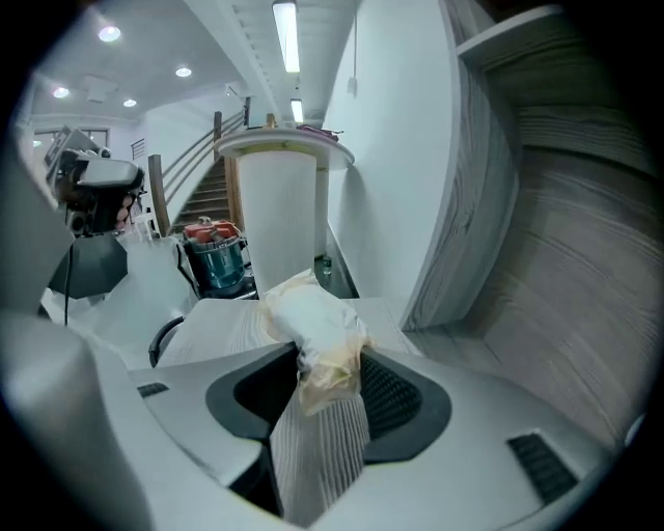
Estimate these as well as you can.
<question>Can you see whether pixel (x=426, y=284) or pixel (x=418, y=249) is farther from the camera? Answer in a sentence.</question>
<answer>My answer is pixel (x=418, y=249).</answer>
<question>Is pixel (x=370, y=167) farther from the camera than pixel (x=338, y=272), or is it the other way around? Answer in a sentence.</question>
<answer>I'd go with pixel (x=338, y=272).</answer>
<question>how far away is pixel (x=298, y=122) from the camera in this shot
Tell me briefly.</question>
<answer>About 113.3 inches from the camera.</answer>
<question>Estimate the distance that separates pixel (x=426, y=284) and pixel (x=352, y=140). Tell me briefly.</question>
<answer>Estimated: 40.1 inches.</answer>
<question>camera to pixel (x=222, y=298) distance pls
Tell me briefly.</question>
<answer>Roughly 29.2 inches from the viewpoint.</answer>
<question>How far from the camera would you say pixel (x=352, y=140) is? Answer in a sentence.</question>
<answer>That's 32.1 inches.</answer>
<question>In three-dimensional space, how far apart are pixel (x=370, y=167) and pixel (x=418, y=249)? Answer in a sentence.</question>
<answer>It's about 17.5 inches.</answer>
